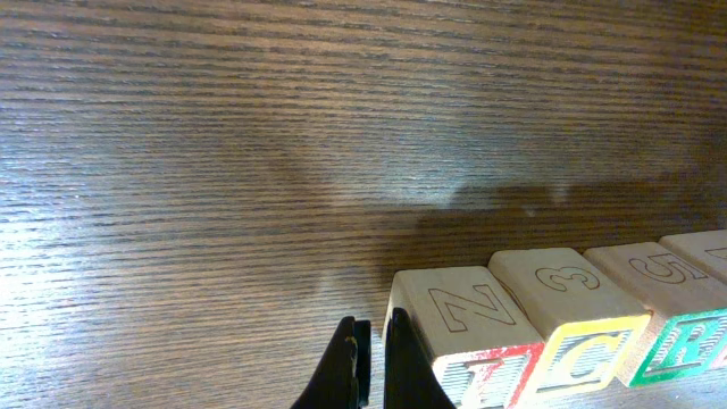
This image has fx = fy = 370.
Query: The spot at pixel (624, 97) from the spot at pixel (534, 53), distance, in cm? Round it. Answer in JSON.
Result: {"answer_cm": 3}
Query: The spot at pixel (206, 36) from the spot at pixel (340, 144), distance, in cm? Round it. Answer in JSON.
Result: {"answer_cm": 3}
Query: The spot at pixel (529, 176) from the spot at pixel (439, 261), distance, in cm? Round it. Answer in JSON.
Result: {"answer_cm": 3}
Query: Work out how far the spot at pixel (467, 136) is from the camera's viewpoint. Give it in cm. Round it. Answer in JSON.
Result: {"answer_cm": 9}
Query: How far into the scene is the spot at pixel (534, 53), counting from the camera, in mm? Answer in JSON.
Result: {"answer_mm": 84}
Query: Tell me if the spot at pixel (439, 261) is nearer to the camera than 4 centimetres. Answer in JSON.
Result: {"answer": false}
